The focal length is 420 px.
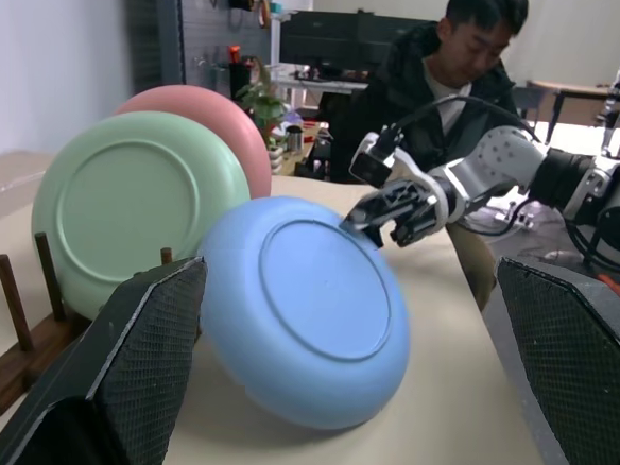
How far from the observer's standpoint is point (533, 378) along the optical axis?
0.279 ft

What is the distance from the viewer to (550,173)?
15.84 inches

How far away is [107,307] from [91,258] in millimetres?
296

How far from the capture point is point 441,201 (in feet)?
1.377

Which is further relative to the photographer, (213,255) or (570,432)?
(213,255)

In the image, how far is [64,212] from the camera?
33.7 cm

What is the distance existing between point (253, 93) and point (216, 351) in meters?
1.034

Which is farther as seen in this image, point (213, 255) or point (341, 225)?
point (341, 225)

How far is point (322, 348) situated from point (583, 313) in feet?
0.669

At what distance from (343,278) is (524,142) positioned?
0.247 metres

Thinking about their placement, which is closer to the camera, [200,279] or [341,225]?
[200,279]

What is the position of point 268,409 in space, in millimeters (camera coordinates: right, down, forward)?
(-25, 107, 253)

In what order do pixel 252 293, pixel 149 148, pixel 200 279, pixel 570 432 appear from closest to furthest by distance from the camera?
pixel 570 432
pixel 200 279
pixel 252 293
pixel 149 148

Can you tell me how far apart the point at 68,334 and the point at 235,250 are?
0.167 meters

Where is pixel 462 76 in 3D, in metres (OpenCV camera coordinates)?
(0.333, -0.341, 0.908)

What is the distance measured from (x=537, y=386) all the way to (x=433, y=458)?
0.661 feet

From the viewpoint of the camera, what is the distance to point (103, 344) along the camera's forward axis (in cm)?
6.2

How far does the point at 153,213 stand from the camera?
33.4cm

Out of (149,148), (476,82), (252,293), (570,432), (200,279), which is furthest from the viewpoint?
(476,82)

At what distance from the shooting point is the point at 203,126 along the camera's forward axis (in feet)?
1.182

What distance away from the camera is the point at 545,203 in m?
0.414

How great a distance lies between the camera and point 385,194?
39.6cm

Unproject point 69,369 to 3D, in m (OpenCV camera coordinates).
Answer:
(-0.034, 0.020, 0.059)
